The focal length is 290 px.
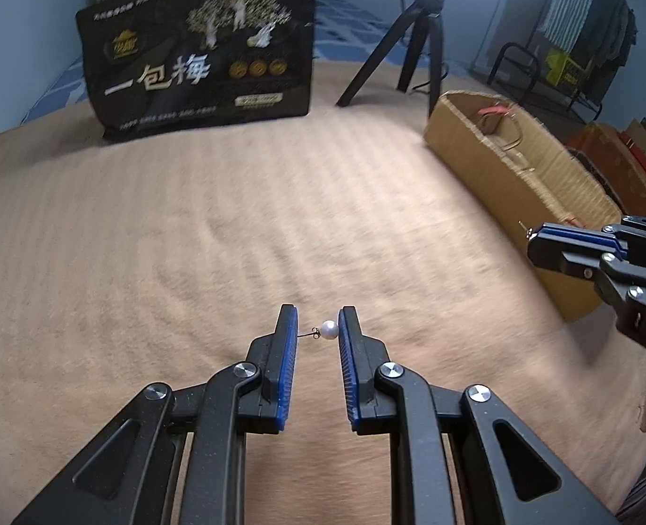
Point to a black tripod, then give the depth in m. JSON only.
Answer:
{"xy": [414, 37], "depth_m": 0.270}

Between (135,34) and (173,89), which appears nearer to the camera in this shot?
(135,34)

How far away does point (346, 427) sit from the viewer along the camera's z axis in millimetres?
145

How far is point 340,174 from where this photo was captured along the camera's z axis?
0.813ft

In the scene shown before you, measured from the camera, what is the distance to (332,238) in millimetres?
210

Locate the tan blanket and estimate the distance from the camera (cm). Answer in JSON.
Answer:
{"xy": [202, 226], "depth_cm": 19.9}

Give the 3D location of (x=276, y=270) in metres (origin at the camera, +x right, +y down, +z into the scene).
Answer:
(-0.031, 0.005, 0.191)

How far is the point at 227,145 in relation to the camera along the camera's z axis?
24.9 cm

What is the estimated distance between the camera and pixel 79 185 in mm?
198

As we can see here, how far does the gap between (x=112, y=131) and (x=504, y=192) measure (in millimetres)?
397

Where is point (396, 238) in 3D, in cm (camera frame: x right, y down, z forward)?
(5.7, -1.8, 21.9)

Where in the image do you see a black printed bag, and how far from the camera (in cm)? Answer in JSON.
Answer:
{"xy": [202, 56], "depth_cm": 21.1}

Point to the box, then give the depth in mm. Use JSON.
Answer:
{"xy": [527, 165], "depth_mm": 315}

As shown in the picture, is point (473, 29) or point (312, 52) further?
point (473, 29)

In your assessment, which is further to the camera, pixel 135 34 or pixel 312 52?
pixel 312 52

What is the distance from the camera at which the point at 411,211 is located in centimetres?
23.7

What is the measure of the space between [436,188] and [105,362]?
0.30 metres

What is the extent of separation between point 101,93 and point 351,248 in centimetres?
28.5

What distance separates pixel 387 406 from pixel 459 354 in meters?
0.13

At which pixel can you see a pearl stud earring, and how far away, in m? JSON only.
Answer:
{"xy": [329, 330], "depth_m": 0.126}

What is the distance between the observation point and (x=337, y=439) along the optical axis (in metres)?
0.14

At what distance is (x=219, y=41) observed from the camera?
205 millimetres
